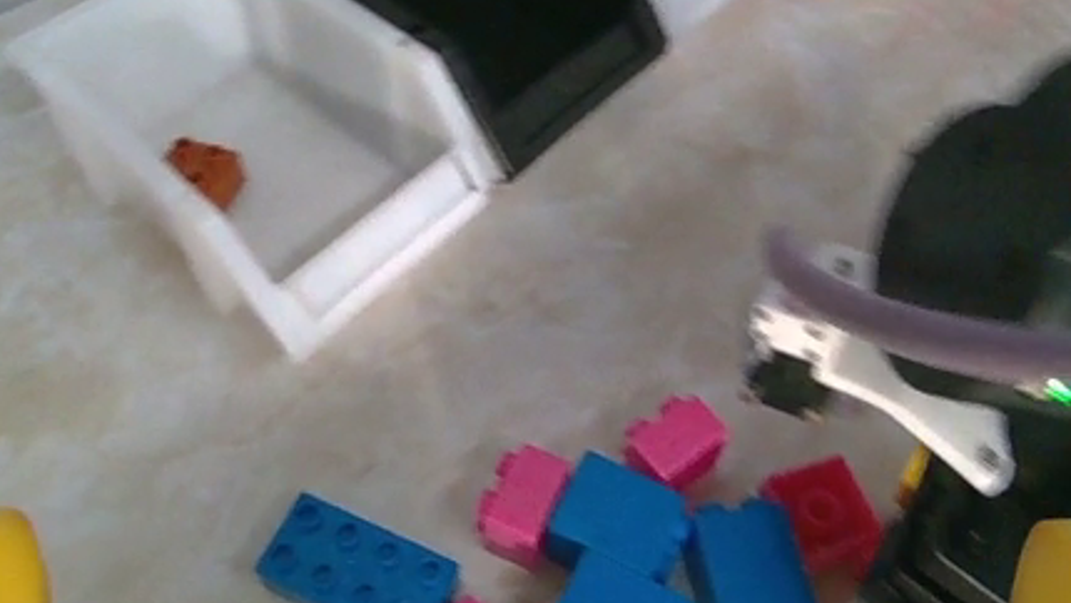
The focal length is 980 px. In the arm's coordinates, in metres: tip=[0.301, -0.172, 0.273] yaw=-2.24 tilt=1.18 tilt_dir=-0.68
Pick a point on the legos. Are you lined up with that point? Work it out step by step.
Legos: pixel (623, 564)
Going straight down, the gripper lands: below the picture
Gap right in the picture ≈ 0.038 m
Gap up in the picture ≈ 0.090 m
Picture right, in the arm's axes = (cos(yaw), sin(yaw)) = (cos(-2.24), sin(-2.24)) = (-0.620, -0.784)
Picture up, in the arm's axes = (-sin(yaw), cos(yaw)) = (0.784, -0.620)
Move = gap right × picture right + gap up × picture up = 0.038 × (-0.620, -0.784) + 0.090 × (0.784, -0.620) = (0.047, -0.086) m
Target = tip + move = (0.301, -0.172) + (0.047, -0.086) = (0.348, -0.258) m
Length of the move = √(0.047² + (-0.086)²) = 0.098 m
Lined up (within 0.02 m)? 0.098 ≥ 0.02, so no
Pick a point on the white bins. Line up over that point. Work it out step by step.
White bins: pixel (374, 257)
Going straight down, the gripper lands: below the picture
Gap right in the picture ≈ -0.056 m
Gap up in the picture ≈ 0.212 m
Picture right, in the arm's axes = (cos(yaw), sin(yaw)) = (cos(-2.24), sin(-2.24)) = (-0.620, -0.784)
Picture up, in the arm's axes = (-sin(yaw), cos(yaw)) = (0.784, -0.620)
Move = gap right × picture right + gap up × picture up = -0.056 × (-0.620, -0.784) + 0.212 × (0.784, -0.620) = (0.201, -0.088) m
Target = tip + move = (0.301, -0.172) + (0.201, -0.088) = (0.502, -0.260) m
Length of the move = √(0.201² + (-0.088)²) = 0.219 m
Lined up before moving (within 0.02 m)? 0.219 ≥ 0.02, so no
